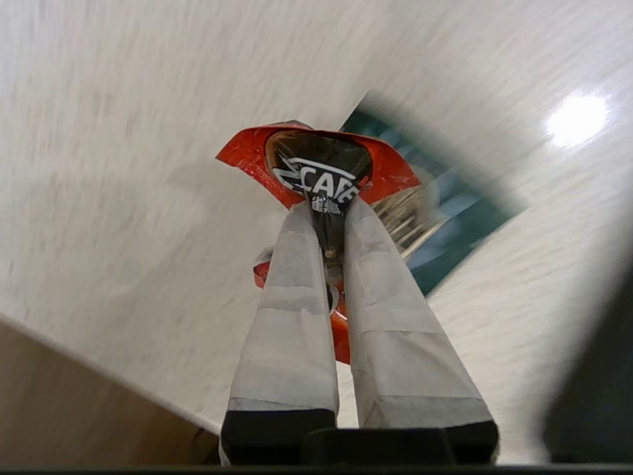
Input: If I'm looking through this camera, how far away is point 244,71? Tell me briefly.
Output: The camera depth at point 244,71 is 191 millimetres.
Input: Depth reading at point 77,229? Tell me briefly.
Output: Point 77,229 is at a depth of 205 millimetres.
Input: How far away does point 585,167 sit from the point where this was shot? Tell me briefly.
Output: The z-distance from the camera to point 585,167 is 194 millimetres.
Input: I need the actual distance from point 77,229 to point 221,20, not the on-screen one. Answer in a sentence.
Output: Point 221,20 lies at a distance from point 77,229 of about 117 millimetres.
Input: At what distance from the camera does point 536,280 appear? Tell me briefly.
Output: Looking through the camera, point 536,280 is about 201 millimetres away.
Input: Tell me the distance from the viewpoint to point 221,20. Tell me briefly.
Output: The depth of point 221,20 is 189 millimetres.
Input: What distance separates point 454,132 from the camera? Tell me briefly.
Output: The distance between the lens and point 454,132 is 192 millimetres.
